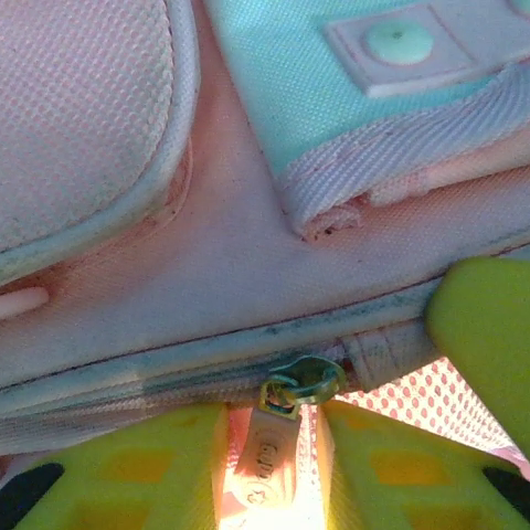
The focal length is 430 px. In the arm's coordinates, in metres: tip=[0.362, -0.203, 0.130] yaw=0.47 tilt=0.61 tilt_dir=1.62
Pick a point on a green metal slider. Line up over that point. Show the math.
Green metal slider: pixel (299, 378)
Going straight down, the gripper lands at: (270, 422)
Offset right in the picture ≈ 0.004 m
Offset up in the picture ≈ 0.012 m
Picture right, in the arm's axes = (cos(yaw), sin(yaw)) = (cos(0.47), sin(0.47)) = (0.892, 0.453)
Picture up, in the arm's axes = (-sin(yaw), cos(yaw)) = (-0.453, 0.892)
Move = offset right × picture right + offset up × picture up = 0.004 × (0.892, 0.453) + 0.012 × (-0.453, 0.892) = (-0.002, 0.013) m
Goal = tip + move = (0.362, -0.203) + (-0.002, 0.013) = (0.360, -0.190) m
Distance to move = √((-0.002)² + 0.013²) = 0.013 m
Lined up already (within 0.02 m)? 0.013 < 0.02, so yes
